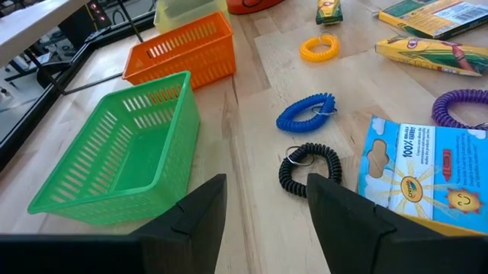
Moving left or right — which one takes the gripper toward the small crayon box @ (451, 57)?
Right
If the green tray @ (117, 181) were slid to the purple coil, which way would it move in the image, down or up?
Up
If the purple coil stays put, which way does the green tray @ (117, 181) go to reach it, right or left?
Right
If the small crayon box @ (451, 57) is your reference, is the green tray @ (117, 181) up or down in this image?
Down
